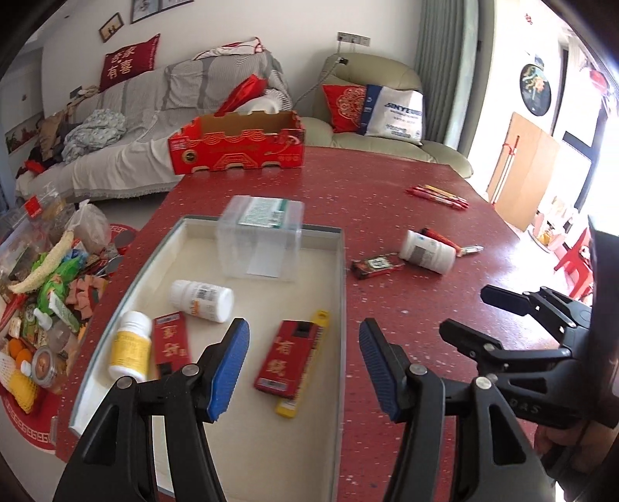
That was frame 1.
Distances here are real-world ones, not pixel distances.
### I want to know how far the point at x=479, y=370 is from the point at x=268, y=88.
My estimate is 1746 mm.

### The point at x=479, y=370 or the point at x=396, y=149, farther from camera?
the point at x=396, y=149

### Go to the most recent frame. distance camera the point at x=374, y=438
Somewhere near 146 mm.

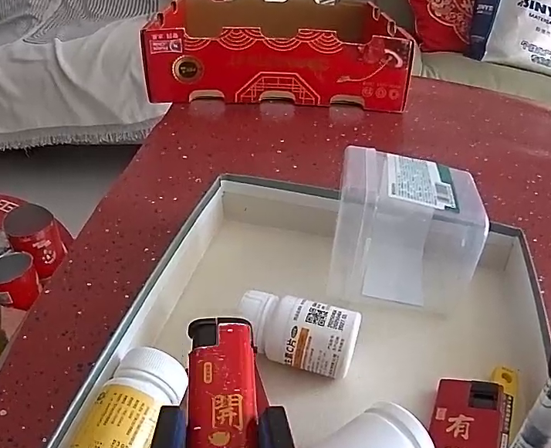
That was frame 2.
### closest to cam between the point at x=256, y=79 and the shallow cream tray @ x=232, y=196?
The shallow cream tray @ x=232, y=196, it seems.

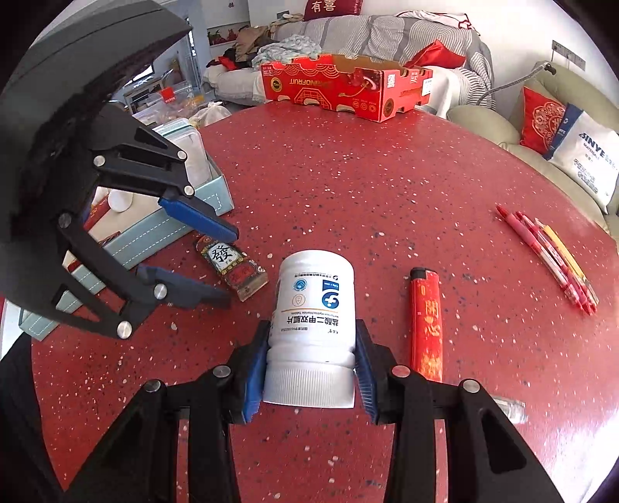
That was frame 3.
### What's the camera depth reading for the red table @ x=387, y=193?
That's 204 mm.

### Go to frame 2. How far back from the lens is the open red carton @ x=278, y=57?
It's 485 mm away.

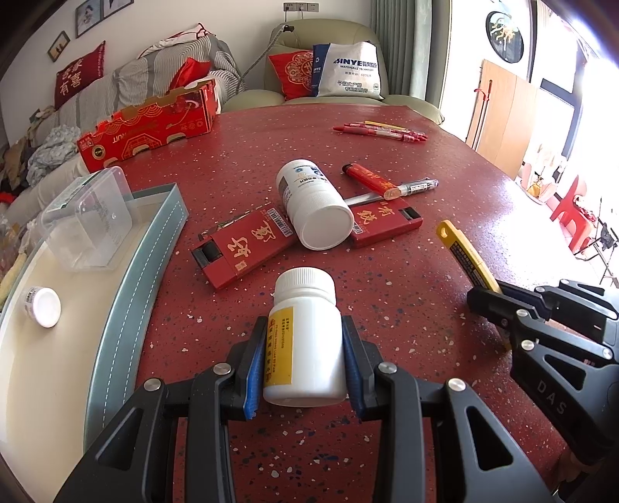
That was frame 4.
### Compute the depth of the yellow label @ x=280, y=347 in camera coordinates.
Around 89 mm.

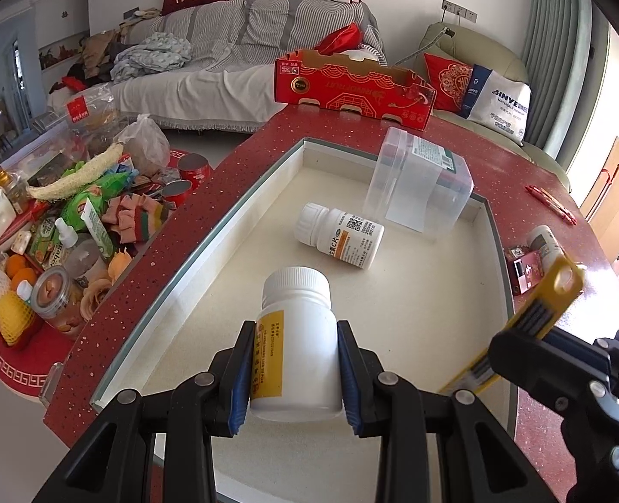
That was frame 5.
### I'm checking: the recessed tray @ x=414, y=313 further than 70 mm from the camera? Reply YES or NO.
YES.

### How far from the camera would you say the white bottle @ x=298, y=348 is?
Estimated at 87 mm.

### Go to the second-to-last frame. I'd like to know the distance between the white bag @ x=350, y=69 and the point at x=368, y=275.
1083 mm

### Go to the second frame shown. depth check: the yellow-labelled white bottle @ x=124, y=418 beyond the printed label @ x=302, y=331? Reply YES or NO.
NO.

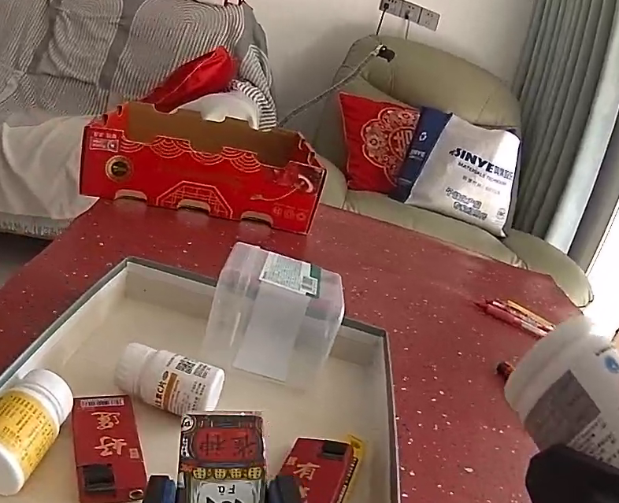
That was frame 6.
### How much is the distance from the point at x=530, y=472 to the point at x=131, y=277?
roughly 314 mm

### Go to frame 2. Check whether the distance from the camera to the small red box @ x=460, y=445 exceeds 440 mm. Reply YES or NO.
NO.

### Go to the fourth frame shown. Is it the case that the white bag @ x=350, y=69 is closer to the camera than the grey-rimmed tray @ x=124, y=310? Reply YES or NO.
NO.

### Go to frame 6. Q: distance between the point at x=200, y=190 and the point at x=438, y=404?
It's about 365 mm.

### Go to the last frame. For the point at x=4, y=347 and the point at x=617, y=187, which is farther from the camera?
I think the point at x=617, y=187.

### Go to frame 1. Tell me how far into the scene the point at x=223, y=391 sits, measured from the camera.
About 75 mm.

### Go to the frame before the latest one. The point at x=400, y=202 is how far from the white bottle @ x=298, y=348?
About 156 mm apart.

